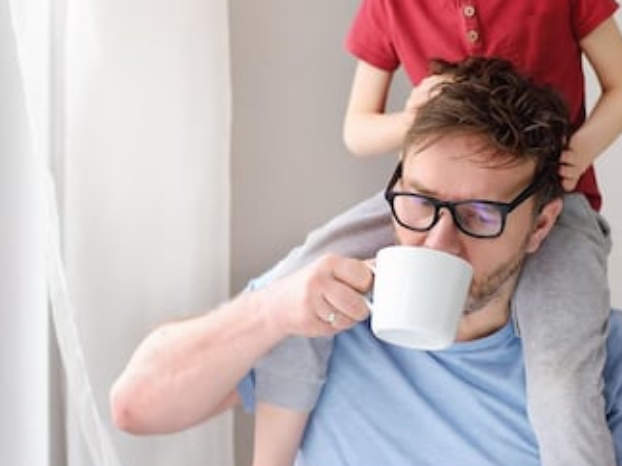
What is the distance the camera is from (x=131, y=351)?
1.55m

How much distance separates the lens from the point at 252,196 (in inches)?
66.0

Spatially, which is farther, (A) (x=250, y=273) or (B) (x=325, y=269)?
(A) (x=250, y=273)

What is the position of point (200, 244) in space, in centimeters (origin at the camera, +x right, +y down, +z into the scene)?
(-13, 1, 161)

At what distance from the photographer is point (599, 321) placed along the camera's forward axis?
1.47 meters

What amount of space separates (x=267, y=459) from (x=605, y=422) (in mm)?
398

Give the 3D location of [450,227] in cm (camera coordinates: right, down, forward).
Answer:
(15, -1, 142)

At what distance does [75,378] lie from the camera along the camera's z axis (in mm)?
1550

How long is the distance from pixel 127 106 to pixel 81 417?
0.37m

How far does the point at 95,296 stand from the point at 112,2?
0.34 metres

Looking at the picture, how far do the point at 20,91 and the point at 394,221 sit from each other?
52 centimetres

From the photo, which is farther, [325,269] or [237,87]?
[237,87]

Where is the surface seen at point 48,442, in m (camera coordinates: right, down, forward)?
(-0.32, 0.26, 1.66)

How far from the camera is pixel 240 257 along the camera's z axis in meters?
1.67

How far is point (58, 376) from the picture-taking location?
1670 mm

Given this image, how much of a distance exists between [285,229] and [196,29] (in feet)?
0.90

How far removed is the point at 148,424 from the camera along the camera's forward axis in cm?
154

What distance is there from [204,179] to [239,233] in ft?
0.32

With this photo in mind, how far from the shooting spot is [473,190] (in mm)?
1422

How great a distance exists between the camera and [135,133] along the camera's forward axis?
1.56 meters
